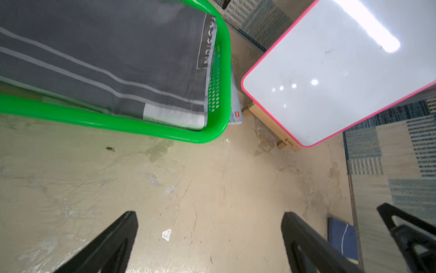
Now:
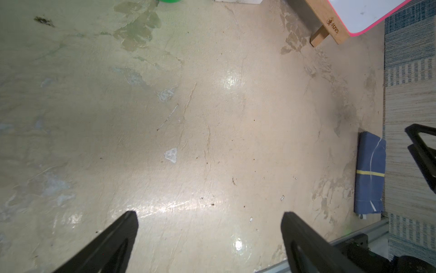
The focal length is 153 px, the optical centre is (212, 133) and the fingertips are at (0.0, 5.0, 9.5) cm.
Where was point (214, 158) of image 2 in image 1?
[197, 238]
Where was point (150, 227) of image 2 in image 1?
out of view
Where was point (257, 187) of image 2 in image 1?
[231, 266]
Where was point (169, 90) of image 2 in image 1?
[173, 186]
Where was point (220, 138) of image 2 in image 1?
[204, 221]
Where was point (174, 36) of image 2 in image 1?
[181, 150]
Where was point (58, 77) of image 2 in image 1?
[109, 180]
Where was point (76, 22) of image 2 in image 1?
[126, 147]
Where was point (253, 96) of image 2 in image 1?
[231, 188]
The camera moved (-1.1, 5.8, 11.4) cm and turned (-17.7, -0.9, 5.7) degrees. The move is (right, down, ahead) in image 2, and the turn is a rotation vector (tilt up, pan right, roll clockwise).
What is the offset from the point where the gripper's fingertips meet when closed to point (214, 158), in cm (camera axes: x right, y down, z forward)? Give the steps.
Match in image 1: (197, 238)
Lens distortion: small, but non-square pixels can throw off triangulation
Depth ≈ 21.6 cm
Right of the camera ≈ 0.2 cm
Down from the camera ≈ 3.4 cm
From the fingertips = (right, down, depth) - fingertips = (0.2, 3.4, 21.6) - (0.0, 5.0, 9.5) = (0.2, -1.6, 12.1) cm
Between the fingers? no
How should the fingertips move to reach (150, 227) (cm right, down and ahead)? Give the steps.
Match in image 1: out of view, so can't triangulate
Depth ≈ 17.6 cm
Right of the camera ≈ -7.2 cm
Down from the camera ≈ 10.2 cm
From the fingertips = (right, down, depth) - fingertips = (-7.2, 10.2, 17.6) - (0.0, 5.0, 9.5) = (-7.2, 5.2, 8.1) cm
Between the fingers? no
